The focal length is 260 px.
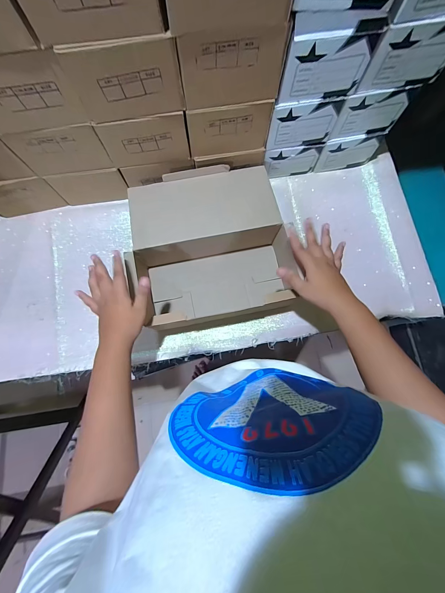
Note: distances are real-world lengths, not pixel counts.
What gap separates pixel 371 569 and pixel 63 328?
566mm

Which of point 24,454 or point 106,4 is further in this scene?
point 24,454

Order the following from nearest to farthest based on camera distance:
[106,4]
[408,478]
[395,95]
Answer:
[408,478] → [106,4] → [395,95]

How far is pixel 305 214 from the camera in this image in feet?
1.936

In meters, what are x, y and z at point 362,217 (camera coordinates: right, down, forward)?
(0.300, -0.169, 0.557)

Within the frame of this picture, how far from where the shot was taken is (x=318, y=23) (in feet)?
1.055

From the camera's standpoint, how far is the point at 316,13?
315 millimetres

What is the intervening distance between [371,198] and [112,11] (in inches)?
21.11

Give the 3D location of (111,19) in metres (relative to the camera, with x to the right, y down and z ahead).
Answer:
(-0.120, -0.297, 0.279)

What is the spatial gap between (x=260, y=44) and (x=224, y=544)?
1.578 feet

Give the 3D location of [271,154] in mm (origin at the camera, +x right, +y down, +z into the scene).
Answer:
(98, -282, 517)

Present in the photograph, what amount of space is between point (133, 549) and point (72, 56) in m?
0.471

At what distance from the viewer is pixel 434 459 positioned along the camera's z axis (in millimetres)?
162

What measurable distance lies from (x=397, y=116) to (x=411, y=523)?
0.598 meters

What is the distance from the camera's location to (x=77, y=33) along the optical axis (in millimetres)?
286

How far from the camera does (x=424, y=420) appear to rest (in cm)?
19.4

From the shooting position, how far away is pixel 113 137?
42.0 centimetres

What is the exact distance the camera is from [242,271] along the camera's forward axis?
0.547m

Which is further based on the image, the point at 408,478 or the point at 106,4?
the point at 106,4

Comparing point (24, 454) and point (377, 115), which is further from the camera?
point (24, 454)

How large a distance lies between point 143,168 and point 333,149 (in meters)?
0.380

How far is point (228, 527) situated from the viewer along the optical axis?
5.51 inches

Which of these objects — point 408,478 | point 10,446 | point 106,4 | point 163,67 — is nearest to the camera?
point 408,478
